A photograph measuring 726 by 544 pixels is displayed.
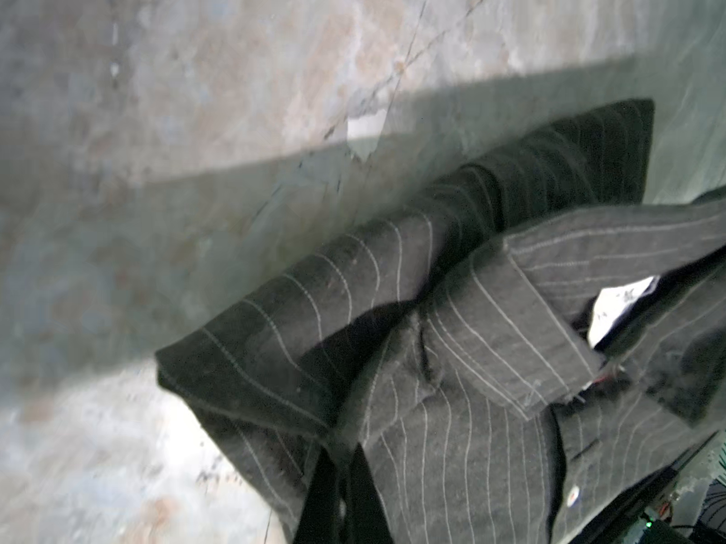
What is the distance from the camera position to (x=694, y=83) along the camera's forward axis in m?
0.23

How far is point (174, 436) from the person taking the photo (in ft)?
0.35

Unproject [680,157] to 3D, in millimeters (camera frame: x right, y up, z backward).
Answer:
(228, 77, -243)

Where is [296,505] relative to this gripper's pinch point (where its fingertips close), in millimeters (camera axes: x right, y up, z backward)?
(-15, -26, -13)

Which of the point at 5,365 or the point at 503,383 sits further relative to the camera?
the point at 503,383

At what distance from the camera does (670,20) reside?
0.643ft

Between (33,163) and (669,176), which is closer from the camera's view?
(33,163)

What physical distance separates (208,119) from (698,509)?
73.8cm

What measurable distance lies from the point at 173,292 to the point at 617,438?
278 millimetres

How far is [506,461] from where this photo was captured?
6.87 inches

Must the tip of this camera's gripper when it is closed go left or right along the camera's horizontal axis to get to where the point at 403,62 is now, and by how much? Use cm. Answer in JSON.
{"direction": "right", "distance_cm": 2.4}

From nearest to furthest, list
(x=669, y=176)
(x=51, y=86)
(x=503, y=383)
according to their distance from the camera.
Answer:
(x=51, y=86) < (x=503, y=383) < (x=669, y=176)

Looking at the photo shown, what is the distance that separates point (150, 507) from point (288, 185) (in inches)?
4.90

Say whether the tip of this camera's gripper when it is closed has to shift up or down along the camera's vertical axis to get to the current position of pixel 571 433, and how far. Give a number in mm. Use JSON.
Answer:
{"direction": "down", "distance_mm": 40}

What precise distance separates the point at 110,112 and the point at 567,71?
19.9 centimetres

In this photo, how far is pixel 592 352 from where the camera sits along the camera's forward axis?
0.14m

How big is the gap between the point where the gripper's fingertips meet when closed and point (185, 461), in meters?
0.06

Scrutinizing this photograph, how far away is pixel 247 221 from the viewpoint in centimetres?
10.3

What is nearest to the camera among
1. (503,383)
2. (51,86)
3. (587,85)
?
(51,86)

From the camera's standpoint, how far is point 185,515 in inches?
4.52

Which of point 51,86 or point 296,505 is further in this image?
point 296,505

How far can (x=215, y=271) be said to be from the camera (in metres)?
0.10

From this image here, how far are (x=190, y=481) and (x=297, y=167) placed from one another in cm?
12.0

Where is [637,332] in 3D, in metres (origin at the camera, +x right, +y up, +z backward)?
(0.140, -0.029, -0.168)

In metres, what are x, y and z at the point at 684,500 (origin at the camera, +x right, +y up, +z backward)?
(0.430, -0.288, -0.440)

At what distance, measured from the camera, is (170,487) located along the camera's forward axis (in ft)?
0.36

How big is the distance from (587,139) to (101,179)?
216 mm
